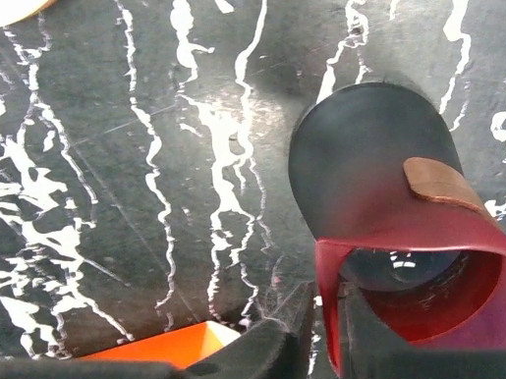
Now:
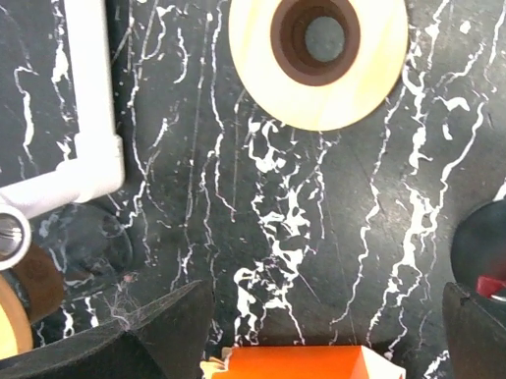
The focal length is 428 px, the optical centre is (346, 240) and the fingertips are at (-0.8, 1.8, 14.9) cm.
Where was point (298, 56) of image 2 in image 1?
out of view
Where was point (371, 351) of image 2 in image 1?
[221, 325]
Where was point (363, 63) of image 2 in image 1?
out of view
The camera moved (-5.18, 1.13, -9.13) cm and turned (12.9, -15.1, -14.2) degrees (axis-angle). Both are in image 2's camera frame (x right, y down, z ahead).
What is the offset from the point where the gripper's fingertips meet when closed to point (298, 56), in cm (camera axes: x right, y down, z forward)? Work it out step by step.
Match in image 1: out of view, so can't triangulate
Depth ≈ 29.1 cm
Right of the camera = (x - centre x) · depth / focal length = (298 - 346) · 29.1 / 428 = -3.3 cm
Down from the camera = (y - centre y) · depth / focal length = (56 - 240) · 29.1 / 428 = -12.5 cm
From the fingertips = (right, down, depth) - fingertips = (-3.3, -12.5, 29.1) - (-0.8, 1.8, 14.9) = (-2.5, -14.3, 14.2) cm
Would closing now pinch that exact spot? no
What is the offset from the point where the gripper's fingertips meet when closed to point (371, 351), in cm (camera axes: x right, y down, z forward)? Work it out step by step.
Match in image 1: (221, 325)
Lens distortion: small
Without the rotation = (221, 325) rotated by (-12.9, 15.1, 14.2) degrees = (303, 403)
Shift in x = 303 - 371 = -68 px
Pixels from centre = 303 - 346 = -43 px
Depth = (focal length · move right - pixels from centre · move ahead) / shift = (428 · (-5.18) - (-43) · (-9.13)) / (-68) = (-2217.04 - 392.59) / (-68) = -2609.63 / (-68) = 38.4 cm
Right of the camera ≈ 2.3 cm
Down from the camera ≈ 10.1 cm
From the fingertips = (right, down, depth) - fingertips = (2.3, 10.1, 38.4) - (-0.8, 1.8, 14.9) = (3.1, 8.3, 23.5) cm
Would closing now pinch that exact spot? no
